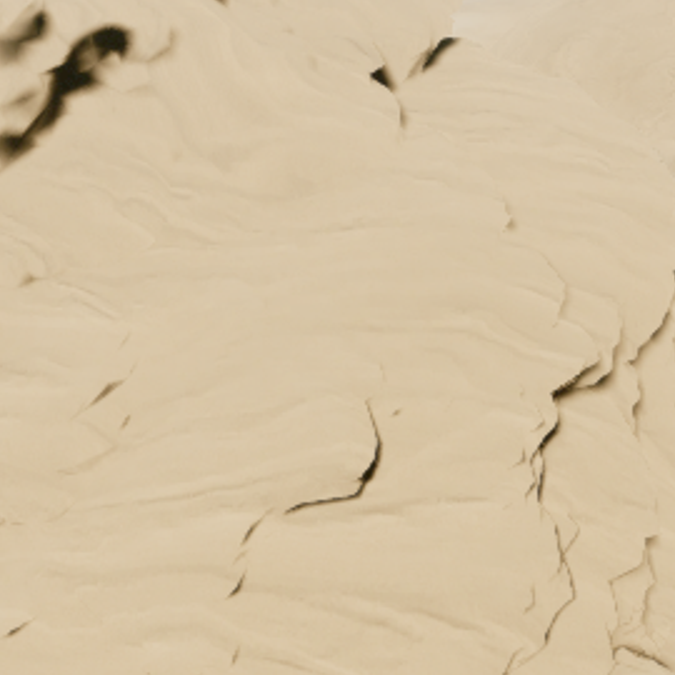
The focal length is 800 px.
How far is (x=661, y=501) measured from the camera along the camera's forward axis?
83.7ft

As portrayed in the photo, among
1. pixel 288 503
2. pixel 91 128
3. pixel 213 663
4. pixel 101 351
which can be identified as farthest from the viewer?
pixel 91 128

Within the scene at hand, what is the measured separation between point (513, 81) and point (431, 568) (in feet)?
56.2

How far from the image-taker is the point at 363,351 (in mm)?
20377

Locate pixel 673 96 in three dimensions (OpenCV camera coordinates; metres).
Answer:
(29.91, -22.15, 73.18)

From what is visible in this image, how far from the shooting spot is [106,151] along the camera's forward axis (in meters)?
22.2

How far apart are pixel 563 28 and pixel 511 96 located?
179ft

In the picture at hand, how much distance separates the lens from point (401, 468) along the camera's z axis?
19.5 m

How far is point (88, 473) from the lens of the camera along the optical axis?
1958 cm

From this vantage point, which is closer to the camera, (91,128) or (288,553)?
(288,553)

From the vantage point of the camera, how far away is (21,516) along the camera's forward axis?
61.8 feet

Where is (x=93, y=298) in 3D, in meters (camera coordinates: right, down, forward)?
(-6.66, -1.11, 21.11)

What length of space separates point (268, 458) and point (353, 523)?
7.84ft

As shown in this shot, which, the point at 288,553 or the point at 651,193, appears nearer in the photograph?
the point at 288,553

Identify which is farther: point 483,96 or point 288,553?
point 483,96

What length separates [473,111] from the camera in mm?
26495

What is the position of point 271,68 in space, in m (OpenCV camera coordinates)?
(-2.06, -8.20, 23.26)

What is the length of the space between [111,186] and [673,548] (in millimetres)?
19239

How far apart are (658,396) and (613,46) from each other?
2305 inches

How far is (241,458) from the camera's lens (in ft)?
62.6

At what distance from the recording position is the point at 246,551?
1863 centimetres

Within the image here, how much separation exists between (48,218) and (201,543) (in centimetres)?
970

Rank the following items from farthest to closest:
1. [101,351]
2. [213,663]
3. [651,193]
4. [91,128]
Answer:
[651,193], [91,128], [101,351], [213,663]
